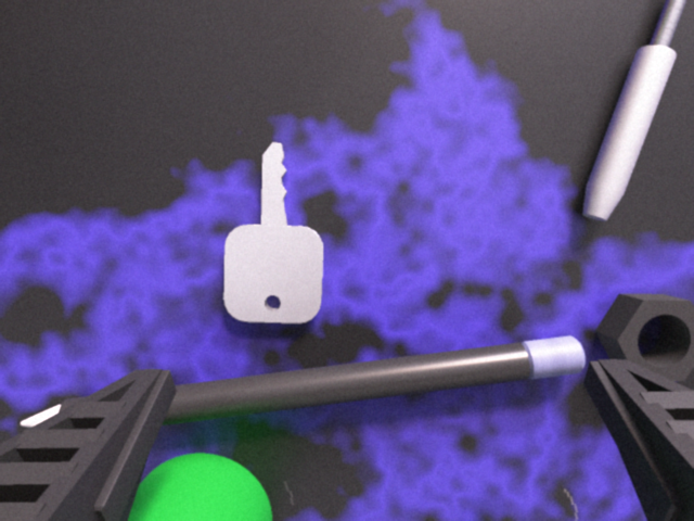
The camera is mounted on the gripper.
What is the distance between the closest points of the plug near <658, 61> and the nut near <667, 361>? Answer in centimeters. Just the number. 2
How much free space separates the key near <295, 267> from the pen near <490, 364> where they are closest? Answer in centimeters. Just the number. 1
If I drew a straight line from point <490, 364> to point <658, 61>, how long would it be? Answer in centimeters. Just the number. 8
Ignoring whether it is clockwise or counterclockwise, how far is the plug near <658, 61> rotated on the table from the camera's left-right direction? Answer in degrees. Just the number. 71
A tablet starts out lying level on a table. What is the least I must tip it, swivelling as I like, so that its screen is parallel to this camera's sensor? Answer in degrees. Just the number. 5
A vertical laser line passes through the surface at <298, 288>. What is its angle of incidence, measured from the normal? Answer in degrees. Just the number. 0
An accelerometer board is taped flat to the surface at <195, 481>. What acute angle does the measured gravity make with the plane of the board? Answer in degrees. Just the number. 2
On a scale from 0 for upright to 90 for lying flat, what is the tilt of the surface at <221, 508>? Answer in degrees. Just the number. 1
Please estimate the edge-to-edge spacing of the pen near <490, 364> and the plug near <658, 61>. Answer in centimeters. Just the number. 3
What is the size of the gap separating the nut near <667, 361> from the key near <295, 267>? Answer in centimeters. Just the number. 7
